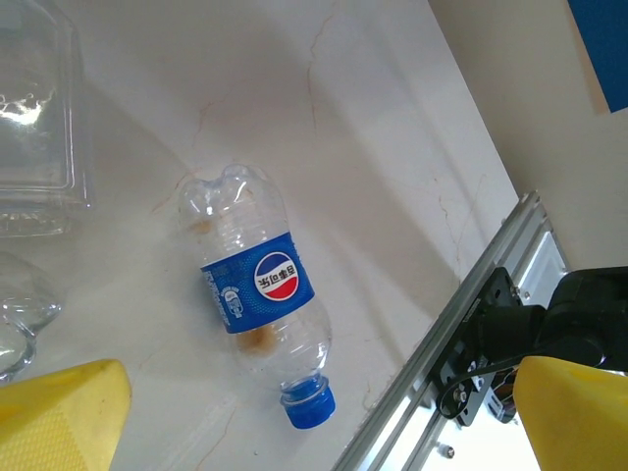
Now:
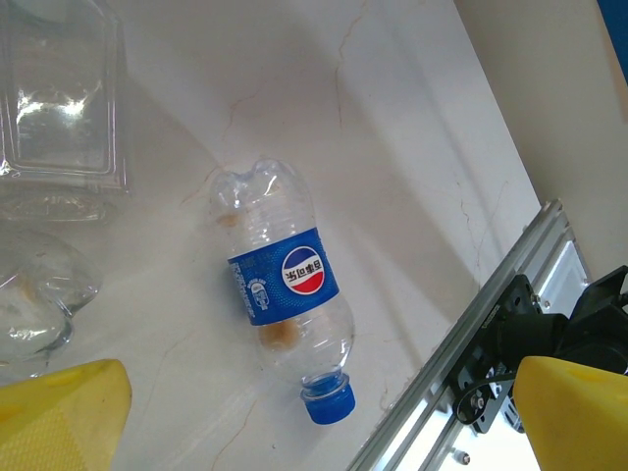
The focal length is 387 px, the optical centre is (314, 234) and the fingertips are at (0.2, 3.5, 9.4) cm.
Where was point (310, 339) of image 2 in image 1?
[287, 344]
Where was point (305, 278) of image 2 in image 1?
[279, 284]
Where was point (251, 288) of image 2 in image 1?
[225, 297]
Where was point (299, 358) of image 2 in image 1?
[277, 364]
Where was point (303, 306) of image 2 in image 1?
[278, 312]
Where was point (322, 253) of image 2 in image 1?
[295, 258]
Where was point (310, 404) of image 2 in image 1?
[290, 409]
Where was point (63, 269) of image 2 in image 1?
[23, 288]
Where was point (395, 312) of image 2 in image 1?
[375, 311]
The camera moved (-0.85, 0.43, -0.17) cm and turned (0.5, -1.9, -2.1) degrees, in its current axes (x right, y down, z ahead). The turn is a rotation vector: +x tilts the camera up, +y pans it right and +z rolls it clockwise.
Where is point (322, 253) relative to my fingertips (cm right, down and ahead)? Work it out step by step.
Same point in image 1: (295, 258)
Lens distortion: small
Corrected for the turn = (295, 258) rotated by (-0.5, 1.9, 2.1) degrees = (307, 261)
Shift in x = 307 - 322 = -15 px
Pixels from centre = 307 - 314 = -7 px
Depth = (focal length * move right - pixels from centre * move ahead) / shift = (387 * (-0.85) - (-7) * (-0.17)) / (-15) = (-328.95 - 1.19) / (-15) = -330.14 / (-15) = 22.0 cm
Right of the camera = (x - centre x) * depth / focal length = (322 - 314) * 22.0 / 387 = 0.5 cm
Down from the camera = (y - centre y) * depth / focal length = (253 - 234) * 22.0 / 387 = 1.1 cm
From the fingertips = (right, down, depth) - fingertips = (0.5, 1.1, 22.0) - (0.2, 3.5, 9.4) = (0.3, -2.4, 12.6) cm
If I closed now, would that point be between the fingertips? no
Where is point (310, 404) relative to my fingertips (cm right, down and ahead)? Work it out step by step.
Same point in image 1: (290, 409)
Lens distortion: small
Corrected for the turn = (290, 409) rotated by (-0.5, 1.9, 2.1) degrees = (296, 412)
Shift in x = 296 - 310 = -14 px
Pixels from centre = 296 - 314 = -18 px
Depth = (focal length * move right - pixels from centre * move ahead) / shift = (387 * (-0.85) - (-18) * (-0.17)) / (-14) = (-328.95 - 3.06) / (-14) = -332.01 / (-14) = 23.7 cm
Right of the camera = (x - centre x) * depth / focal length = (310 - 314) * 23.7 / 387 = -0.2 cm
Down from the camera = (y - centre y) * depth / focal length = (404 - 234) * 23.7 / 387 = 10.4 cm
From the fingertips = (right, down, depth) - fingertips = (-0.2, 10.4, 23.7) - (0.2, 3.5, 9.4) = (-0.4, 6.9, 14.3) cm
If I closed now, would that point be between the fingertips? no
